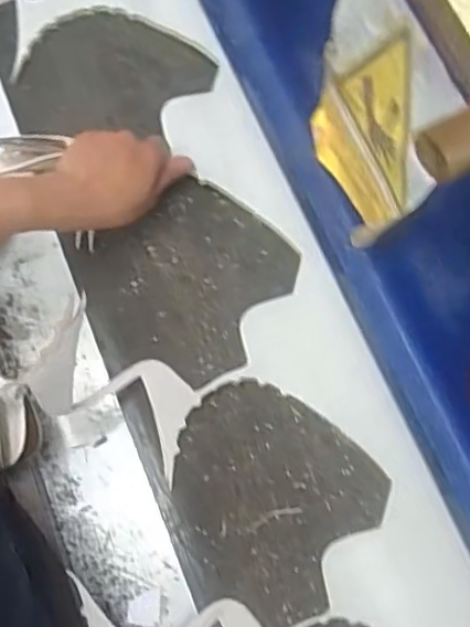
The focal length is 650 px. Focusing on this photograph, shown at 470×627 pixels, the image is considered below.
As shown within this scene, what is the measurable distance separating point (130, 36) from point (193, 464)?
46.0cm

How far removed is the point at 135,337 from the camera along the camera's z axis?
24.29 inches

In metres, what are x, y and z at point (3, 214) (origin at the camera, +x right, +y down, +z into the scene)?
(-0.178, -0.072, 0.515)

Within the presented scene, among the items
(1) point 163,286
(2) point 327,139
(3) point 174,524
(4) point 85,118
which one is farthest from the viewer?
(4) point 85,118

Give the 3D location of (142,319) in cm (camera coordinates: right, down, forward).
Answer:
(-8.8, 1.0, 62.3)

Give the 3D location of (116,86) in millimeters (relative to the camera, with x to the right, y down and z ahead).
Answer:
(-124, -228, 717)

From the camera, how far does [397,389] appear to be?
486 mm

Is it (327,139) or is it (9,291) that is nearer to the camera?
(327,139)

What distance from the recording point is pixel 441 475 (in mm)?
447

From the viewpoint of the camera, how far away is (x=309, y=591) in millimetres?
524

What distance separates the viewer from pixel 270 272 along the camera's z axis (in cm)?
63.8

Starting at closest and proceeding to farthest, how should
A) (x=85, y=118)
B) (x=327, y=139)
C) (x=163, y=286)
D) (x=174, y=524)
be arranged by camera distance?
(x=327, y=139) → (x=174, y=524) → (x=163, y=286) → (x=85, y=118)

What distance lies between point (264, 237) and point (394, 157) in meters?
0.25

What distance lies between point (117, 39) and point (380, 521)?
1.837 feet

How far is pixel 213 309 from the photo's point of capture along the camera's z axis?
2.052 feet

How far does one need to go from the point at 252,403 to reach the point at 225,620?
0.19 meters

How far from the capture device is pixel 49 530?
565mm

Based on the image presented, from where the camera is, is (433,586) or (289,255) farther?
(289,255)

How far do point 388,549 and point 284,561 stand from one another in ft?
0.29

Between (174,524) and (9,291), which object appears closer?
(174,524)

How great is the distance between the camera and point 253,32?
0.58 meters

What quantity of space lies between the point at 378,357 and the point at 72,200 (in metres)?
0.28

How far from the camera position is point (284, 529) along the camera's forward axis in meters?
0.55
